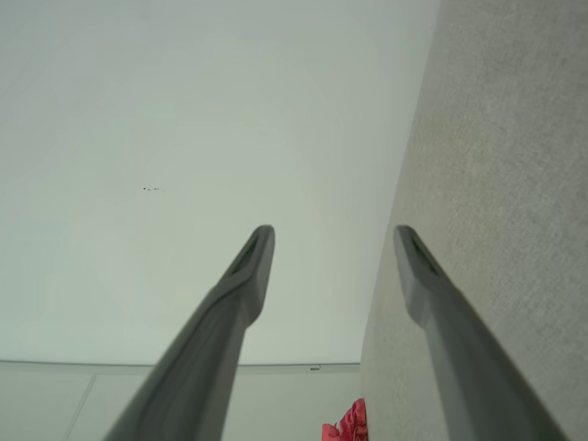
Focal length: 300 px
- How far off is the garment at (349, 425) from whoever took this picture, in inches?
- Estimated at 23 inches.
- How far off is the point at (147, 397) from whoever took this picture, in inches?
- Estimated at 2 inches.
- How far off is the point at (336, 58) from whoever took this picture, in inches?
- Estimated at 21 inches.
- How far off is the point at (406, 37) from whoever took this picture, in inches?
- Estimated at 19 inches.
